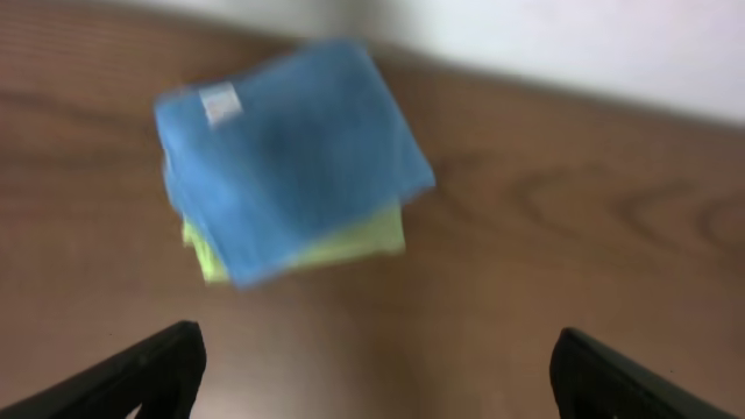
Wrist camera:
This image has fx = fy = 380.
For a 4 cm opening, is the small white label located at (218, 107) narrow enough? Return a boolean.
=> true
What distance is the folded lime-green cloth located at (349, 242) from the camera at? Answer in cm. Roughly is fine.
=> about 27 cm
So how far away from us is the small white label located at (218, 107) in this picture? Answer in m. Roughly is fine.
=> about 0.22 m
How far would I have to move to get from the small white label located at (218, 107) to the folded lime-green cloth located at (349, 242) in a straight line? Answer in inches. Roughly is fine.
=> about 5 in
